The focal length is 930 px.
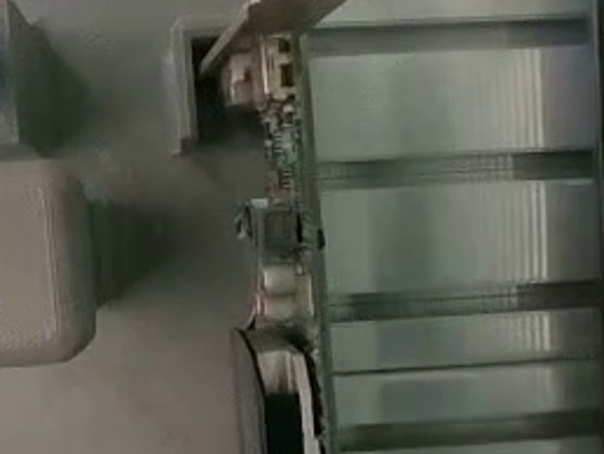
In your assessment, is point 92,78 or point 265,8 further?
point 92,78

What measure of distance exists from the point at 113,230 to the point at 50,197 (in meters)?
0.140

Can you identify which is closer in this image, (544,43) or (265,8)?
(265,8)

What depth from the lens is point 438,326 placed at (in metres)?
0.281

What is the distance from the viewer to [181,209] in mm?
266

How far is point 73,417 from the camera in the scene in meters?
0.262

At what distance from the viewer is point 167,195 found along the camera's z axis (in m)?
0.265

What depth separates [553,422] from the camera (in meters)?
0.283

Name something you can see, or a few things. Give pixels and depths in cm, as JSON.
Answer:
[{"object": "grey tray", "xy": [158, 391], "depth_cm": 26.5}, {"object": "gpu", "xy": [284, 415], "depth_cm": 19.2}]

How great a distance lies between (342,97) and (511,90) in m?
0.050

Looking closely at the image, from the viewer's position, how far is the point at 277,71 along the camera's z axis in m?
0.192

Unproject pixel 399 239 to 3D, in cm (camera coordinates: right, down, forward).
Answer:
(2.9, 0.4, 28.0)

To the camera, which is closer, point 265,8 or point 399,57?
point 265,8

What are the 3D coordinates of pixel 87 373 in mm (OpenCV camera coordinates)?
(-62, 43, 262)

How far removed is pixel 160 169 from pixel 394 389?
9.6 cm

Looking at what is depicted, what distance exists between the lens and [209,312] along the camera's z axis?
267 mm

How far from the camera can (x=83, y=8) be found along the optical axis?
263mm

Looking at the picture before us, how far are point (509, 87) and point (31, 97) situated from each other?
139 millimetres
